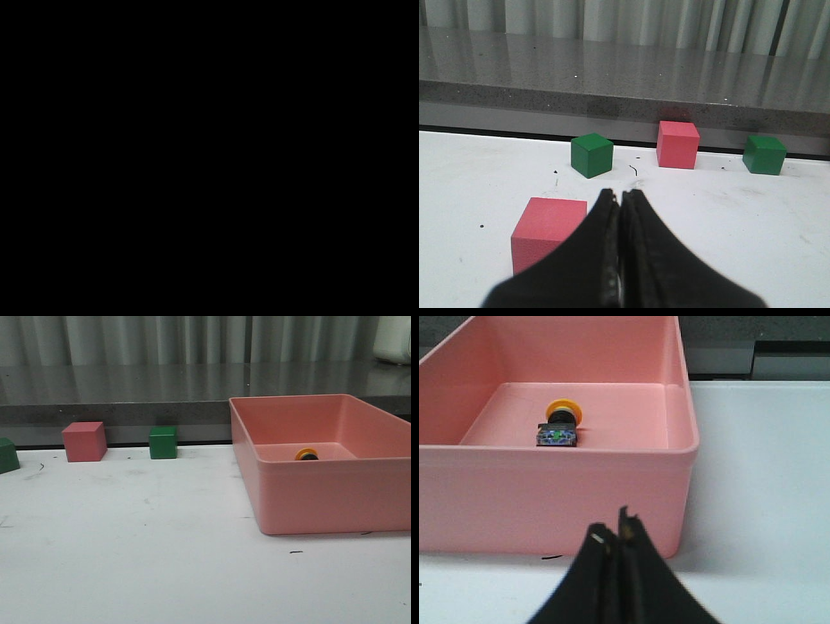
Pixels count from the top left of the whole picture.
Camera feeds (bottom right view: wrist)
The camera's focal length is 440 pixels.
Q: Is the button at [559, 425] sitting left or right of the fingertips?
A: left
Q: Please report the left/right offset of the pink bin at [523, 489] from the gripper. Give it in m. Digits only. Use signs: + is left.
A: 0.060
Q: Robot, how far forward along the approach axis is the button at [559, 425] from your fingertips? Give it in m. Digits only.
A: 0.306
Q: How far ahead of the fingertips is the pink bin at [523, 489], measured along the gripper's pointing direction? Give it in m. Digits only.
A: 0.159
